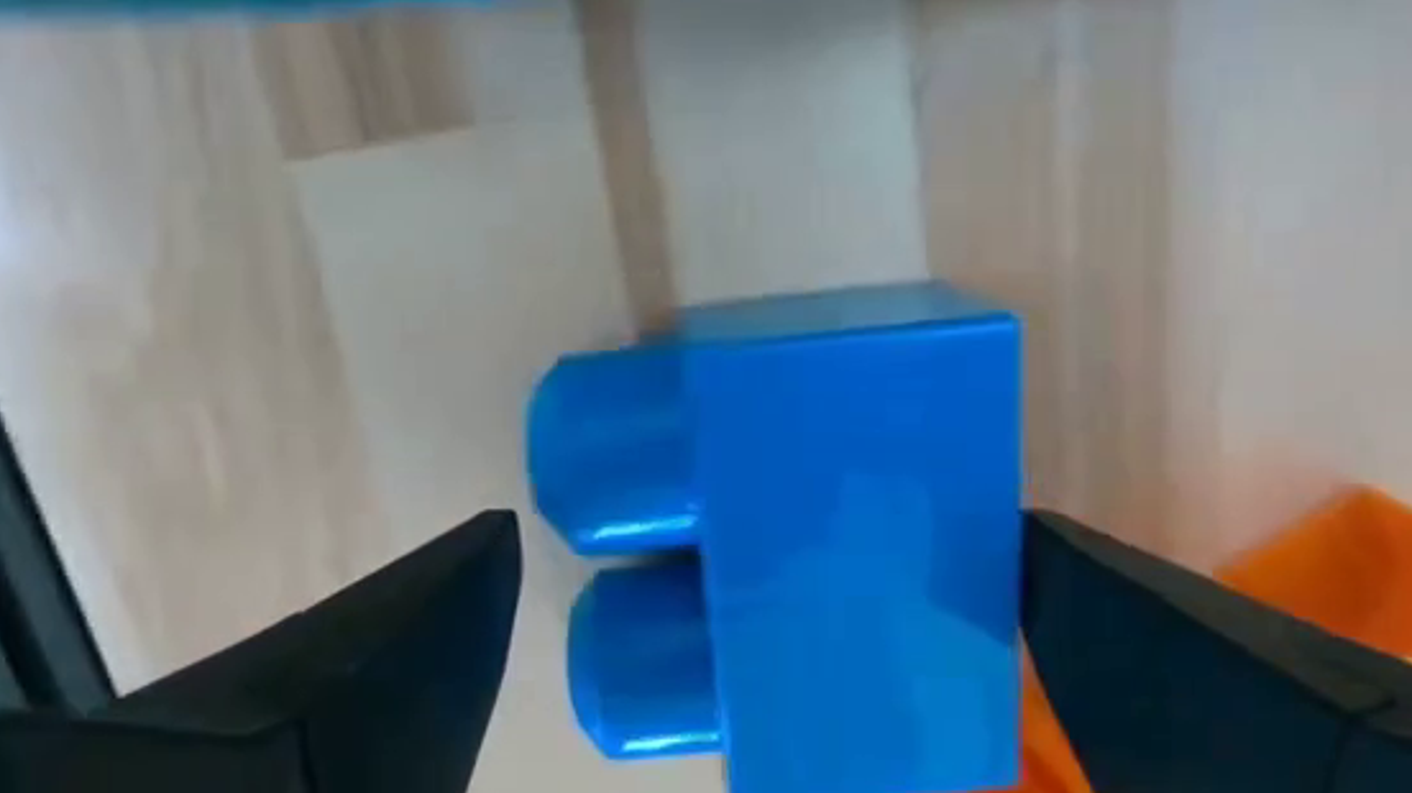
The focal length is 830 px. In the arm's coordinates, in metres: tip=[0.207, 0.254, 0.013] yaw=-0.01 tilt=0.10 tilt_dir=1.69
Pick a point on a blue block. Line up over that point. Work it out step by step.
Blue block: at (847, 556)
Where the gripper would land: (770, 544)
Offset right in the image: about 0.009 m
Offset up in the image: about 0.002 m
Image right, in the arm's axes = (cos(yaw), sin(yaw)) = (cos(-0.01), sin(-0.01)) = (1.000, -0.010)
Image up, in the arm's axes = (-sin(yaw), cos(yaw)) = (0.010, 1.000)
Move = offset right * image right + offset up * image up = 0.009 * (1.000, -0.010) + 0.002 * (0.010, 1.000) = (0.009, 0.002) m
Goal = tip + move = (0.207, 0.254) + (0.009, 0.002) = (0.216, 0.256) m
Length of the move = sqrt(0.009^2 + 0.002^2) = 0.009 m
Lined up before moving (within 0.02 m)? 0.009 < 0.02, so yes
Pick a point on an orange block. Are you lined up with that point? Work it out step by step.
Orange block: at (1372, 579)
Where the gripper would land: (770, 544)
Offset right in the image: about 0.086 m
Offset up in the image: about -0.007 m
Image right, in the arm's axes = (cos(yaw), sin(yaw)) = (cos(-0.01), sin(-0.01)) = (1.000, -0.010)
Image up, in the arm's axes = (-sin(yaw), cos(yaw)) = (0.010, 1.000)
Move = offset right * image right + offset up * image up = 0.086 * (1.000, -0.010) + (-0.007) * (0.010, 1.000) = (0.086, -0.008) m
Goal = tip + move = (0.207, 0.254) + (0.086, -0.008) = (0.293, 0.246) m
Length of the move = sqrt(0.086^2 + (-0.008)^2) = 0.086 m
Lined up (within 0.02 m)? 0.086 >= 0.02, so no
